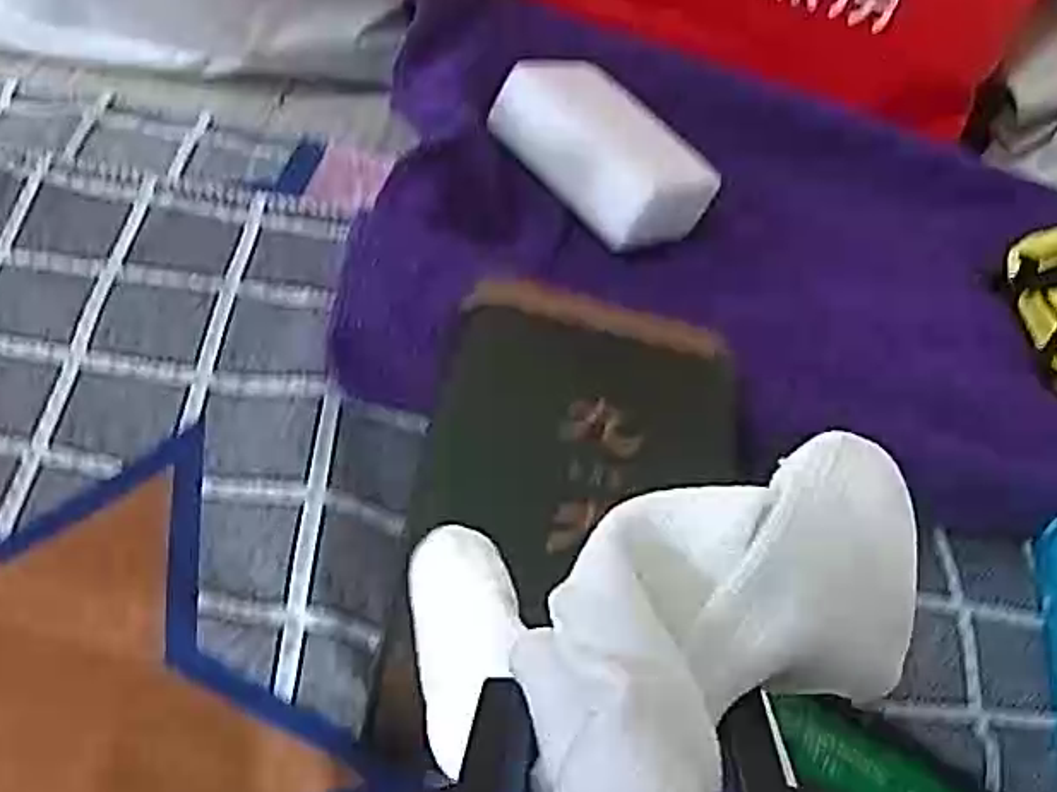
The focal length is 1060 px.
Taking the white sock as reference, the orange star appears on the left side in the photo.
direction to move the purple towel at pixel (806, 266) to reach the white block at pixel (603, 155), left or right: left
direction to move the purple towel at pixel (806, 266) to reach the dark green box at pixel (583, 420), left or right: left
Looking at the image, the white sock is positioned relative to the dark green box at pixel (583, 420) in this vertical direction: down.
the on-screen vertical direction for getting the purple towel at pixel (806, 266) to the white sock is down
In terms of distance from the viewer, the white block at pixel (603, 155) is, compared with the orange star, farther.
